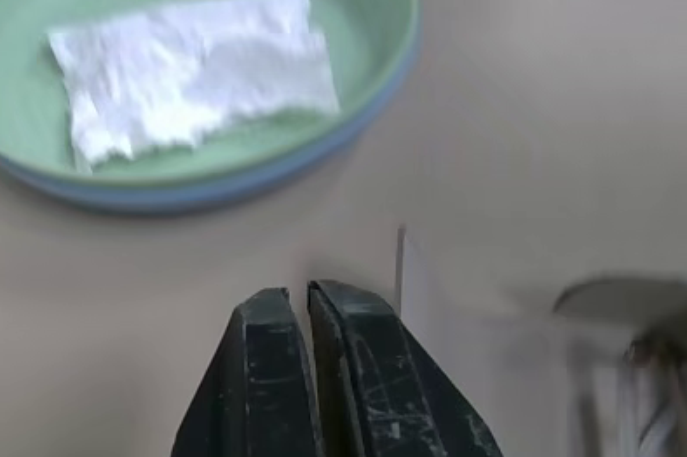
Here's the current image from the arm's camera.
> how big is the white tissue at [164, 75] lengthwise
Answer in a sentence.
The true length of the white tissue at [164, 75], not its pixel size, is 10.6 cm.
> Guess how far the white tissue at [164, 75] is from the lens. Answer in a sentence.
Along the camera's viewing axis, the white tissue at [164, 75] is 27.7 cm out.
